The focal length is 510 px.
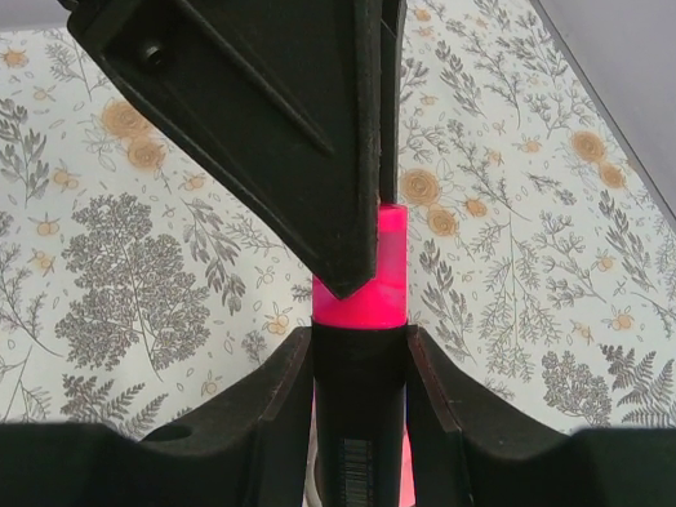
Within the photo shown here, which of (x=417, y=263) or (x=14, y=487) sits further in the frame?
(x=417, y=263)

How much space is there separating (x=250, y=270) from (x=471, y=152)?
9.67 inches

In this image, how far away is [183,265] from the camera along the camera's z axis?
0.40 meters

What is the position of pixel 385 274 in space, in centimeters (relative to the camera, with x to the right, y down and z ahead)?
(1.2, 0.6, 13.3)

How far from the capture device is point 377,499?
0.15 meters

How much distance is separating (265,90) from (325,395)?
0.268 ft

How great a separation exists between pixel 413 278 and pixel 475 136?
17.6 centimetres

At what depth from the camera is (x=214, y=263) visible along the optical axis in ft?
1.34

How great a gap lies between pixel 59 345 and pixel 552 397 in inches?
14.73

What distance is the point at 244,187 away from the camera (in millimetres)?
123

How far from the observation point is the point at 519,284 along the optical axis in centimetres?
43.6

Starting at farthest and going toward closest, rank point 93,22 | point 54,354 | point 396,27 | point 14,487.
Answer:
point 54,354 → point 396,27 → point 93,22 → point 14,487

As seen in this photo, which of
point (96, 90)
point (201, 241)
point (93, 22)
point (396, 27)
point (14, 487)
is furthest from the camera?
point (96, 90)

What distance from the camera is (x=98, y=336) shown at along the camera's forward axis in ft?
1.22

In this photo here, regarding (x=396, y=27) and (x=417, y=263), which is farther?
(x=417, y=263)

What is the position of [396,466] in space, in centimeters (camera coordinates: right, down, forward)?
(1.8, 6.4, 14.9)

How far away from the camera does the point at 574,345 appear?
1.370 feet

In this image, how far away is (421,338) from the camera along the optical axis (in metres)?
0.13

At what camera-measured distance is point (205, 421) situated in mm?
79

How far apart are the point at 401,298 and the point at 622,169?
0.48 m

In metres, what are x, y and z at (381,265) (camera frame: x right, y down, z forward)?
(0.011, 0.003, 0.132)

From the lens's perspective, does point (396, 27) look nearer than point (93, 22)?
No

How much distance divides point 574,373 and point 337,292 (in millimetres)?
350
